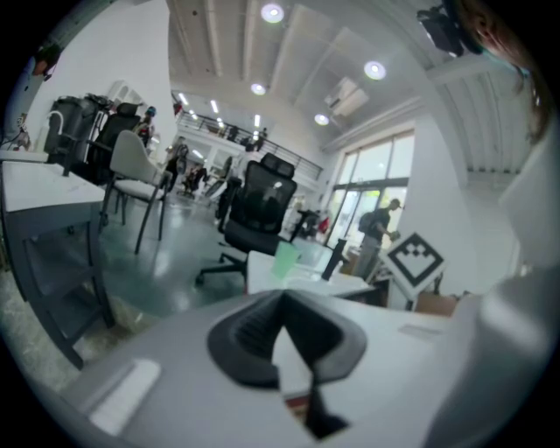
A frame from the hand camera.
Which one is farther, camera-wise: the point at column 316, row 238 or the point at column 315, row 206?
the point at column 315, row 206

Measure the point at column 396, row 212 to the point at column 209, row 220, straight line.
13.2 ft

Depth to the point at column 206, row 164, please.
15.8 ft

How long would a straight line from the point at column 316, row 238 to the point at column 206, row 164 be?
17.6 ft

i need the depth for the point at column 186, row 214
6.8 ft

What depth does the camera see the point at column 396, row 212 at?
8.0 ft

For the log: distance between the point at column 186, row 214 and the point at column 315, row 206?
16.9 ft

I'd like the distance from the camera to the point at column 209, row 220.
7.7 ft

